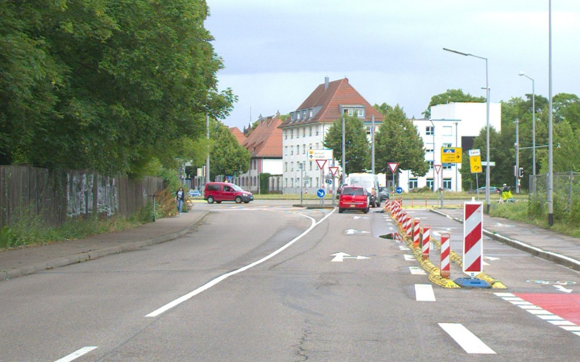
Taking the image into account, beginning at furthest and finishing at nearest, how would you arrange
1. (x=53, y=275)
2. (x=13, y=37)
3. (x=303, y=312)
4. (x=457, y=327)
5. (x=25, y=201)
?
1. (x=25, y=201)
2. (x=13, y=37)
3. (x=53, y=275)
4. (x=303, y=312)
5. (x=457, y=327)

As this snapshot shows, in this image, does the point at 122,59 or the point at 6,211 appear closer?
the point at 6,211

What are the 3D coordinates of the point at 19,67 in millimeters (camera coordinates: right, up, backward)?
(-4790, 1999, -26036)

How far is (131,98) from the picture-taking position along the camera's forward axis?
38.0m

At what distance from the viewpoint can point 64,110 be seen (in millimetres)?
37655

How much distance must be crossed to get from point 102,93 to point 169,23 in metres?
2.58

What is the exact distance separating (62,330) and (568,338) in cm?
496

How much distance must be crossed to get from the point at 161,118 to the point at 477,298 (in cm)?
2337

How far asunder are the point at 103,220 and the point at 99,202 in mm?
3040

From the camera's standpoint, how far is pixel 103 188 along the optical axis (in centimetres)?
4665

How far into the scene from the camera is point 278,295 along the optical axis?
18704 mm

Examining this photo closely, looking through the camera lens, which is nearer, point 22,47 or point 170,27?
point 22,47

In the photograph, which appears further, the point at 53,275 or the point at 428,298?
the point at 53,275

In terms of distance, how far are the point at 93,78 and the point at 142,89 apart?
4.31ft

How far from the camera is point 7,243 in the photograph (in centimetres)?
3180

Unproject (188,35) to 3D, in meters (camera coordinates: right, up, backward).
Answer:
(-2.60, 3.72, -37.75)

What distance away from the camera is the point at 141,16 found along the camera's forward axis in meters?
37.4

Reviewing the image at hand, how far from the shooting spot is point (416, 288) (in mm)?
20505

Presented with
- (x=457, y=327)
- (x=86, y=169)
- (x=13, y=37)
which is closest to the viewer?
(x=457, y=327)

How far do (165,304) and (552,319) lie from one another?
15.0 feet

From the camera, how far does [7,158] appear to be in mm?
40469

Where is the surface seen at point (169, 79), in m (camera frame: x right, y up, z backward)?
(-3.12, 2.61, -38.01)

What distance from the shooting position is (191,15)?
1592 inches
